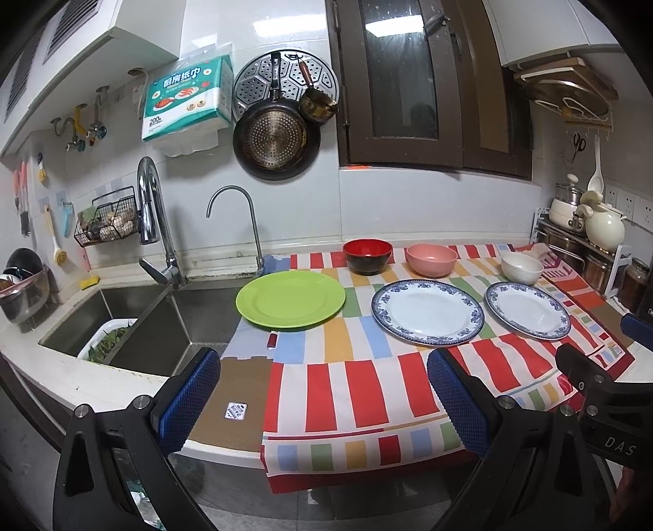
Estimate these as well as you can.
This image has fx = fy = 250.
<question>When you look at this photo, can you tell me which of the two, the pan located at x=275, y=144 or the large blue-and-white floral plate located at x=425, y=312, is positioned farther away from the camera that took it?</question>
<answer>The pan</answer>
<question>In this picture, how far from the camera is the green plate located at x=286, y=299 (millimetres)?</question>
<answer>479 millimeters</answer>
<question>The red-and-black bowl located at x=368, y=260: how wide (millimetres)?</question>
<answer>95 millimeters</answer>
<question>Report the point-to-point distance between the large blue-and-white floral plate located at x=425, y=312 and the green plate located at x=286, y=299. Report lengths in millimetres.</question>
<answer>258 millimeters</answer>
